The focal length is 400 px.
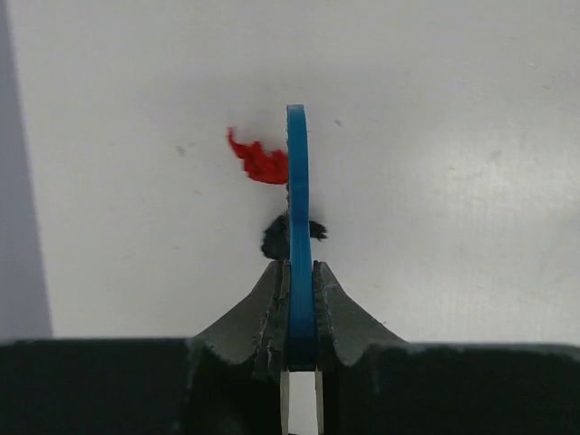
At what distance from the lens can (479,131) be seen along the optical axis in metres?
0.264

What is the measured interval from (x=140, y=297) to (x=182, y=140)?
151 millimetres

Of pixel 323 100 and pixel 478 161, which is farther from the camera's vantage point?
pixel 323 100

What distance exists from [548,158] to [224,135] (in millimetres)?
235

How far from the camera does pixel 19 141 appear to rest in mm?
375

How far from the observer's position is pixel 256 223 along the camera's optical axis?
0.322 metres

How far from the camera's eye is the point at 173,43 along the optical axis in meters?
0.315

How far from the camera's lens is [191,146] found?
1.070 feet

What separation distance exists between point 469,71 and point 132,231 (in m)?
0.299

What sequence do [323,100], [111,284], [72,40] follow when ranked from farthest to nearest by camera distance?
[111,284], [72,40], [323,100]

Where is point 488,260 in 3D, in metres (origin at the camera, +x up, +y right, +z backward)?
(-0.031, 0.146, -0.277)

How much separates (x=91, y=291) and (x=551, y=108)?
1.341 feet

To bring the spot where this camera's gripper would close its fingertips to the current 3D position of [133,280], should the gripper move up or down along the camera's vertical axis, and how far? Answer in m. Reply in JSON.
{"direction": "down", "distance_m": 0.038}

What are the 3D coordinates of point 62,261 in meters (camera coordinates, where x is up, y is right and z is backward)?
(-0.042, -0.214, -0.386)

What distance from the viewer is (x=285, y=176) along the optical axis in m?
0.294

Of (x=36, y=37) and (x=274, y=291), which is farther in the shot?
(x=36, y=37)

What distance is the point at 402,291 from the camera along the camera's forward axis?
299 millimetres

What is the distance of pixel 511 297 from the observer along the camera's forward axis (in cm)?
27.7

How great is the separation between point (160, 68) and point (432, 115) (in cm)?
21.4

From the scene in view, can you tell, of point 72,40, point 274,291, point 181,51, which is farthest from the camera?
point 72,40

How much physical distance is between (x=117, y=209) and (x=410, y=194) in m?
0.252

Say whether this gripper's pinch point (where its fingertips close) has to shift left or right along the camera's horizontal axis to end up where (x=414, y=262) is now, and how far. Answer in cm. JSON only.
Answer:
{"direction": "right", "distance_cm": 8.6}

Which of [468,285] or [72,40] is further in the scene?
[72,40]

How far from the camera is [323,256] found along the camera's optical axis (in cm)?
31.1

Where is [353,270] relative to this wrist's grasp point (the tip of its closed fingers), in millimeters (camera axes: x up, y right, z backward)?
(-22, 42, -157)

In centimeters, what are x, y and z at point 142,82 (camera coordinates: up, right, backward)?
(11.0, -11.8, -32.8)

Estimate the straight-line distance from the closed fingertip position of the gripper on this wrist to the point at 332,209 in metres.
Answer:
0.158
